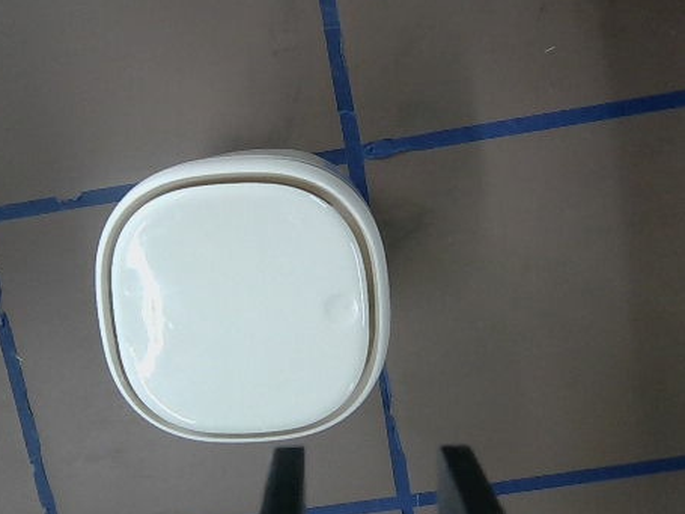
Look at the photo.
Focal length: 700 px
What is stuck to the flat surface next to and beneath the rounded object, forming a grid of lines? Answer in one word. Tape
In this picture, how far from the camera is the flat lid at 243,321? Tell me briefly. I'd say 0.308 m.
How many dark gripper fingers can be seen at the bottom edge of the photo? Two fingers
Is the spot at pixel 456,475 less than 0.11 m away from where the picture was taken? no
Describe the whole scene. A white container with a rounded-square shape and a glossy top sits on a brownish-grey surface. Strips of blue tape divide the surface into a grid, and two blurry dark gripper fingers show at the bottom edge.
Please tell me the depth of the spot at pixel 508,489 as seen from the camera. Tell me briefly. The depth is 0.480 m.
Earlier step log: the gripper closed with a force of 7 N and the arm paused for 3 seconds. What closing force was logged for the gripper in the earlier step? The gripper's logged closing force was 7 N.
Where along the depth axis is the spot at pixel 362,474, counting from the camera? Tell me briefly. Its depth is about 0.478 m.
